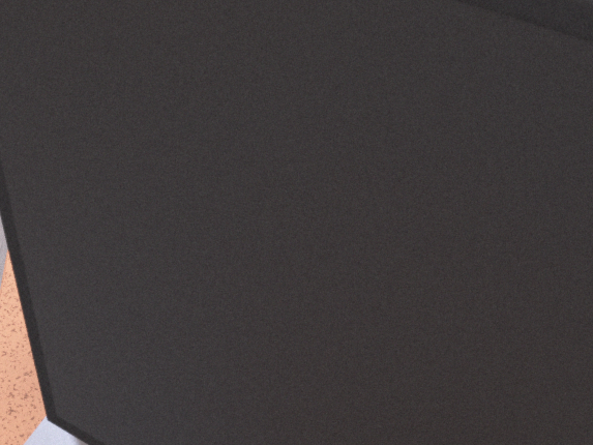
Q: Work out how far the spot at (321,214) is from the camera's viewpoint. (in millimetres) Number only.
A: 336
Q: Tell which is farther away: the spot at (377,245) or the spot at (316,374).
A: spot at (316,374)
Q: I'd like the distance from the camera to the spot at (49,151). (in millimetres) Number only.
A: 401
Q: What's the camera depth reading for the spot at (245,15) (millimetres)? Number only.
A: 305
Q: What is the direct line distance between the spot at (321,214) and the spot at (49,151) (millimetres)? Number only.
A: 123
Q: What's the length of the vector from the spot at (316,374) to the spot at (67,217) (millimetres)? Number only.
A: 117
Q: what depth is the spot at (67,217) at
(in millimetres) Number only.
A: 421
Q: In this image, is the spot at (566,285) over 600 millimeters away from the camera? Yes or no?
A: No.
